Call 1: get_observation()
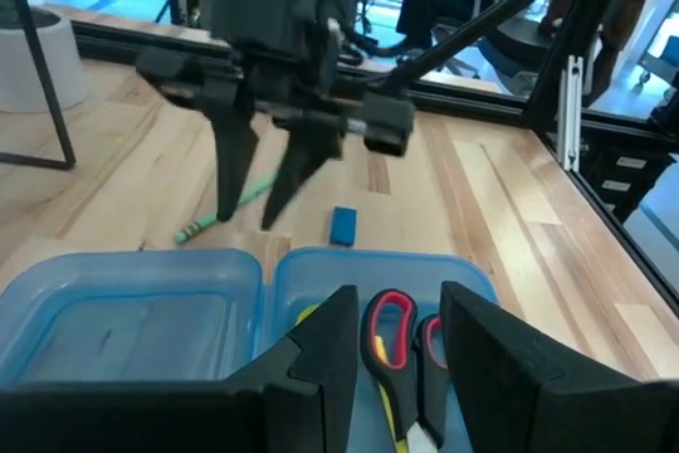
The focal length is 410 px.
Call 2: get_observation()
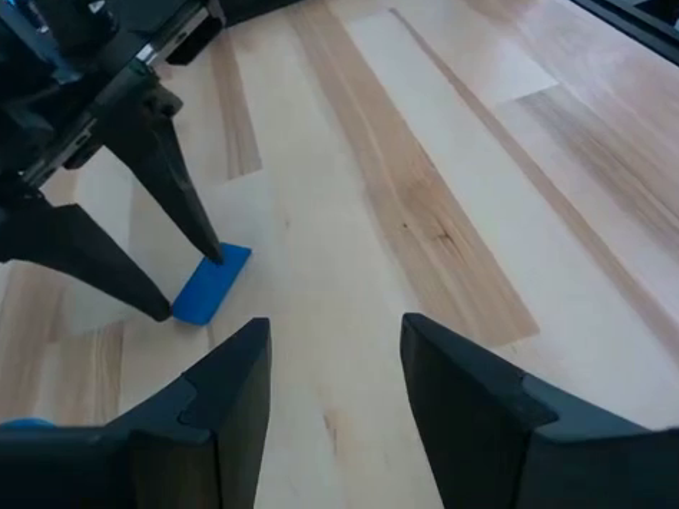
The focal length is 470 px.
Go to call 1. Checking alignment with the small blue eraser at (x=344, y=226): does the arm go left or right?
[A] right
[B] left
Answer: B
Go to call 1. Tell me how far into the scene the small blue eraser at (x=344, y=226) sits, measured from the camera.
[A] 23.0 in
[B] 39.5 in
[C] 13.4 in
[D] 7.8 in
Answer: C
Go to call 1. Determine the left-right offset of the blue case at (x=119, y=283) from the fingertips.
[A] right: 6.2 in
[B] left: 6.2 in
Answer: B
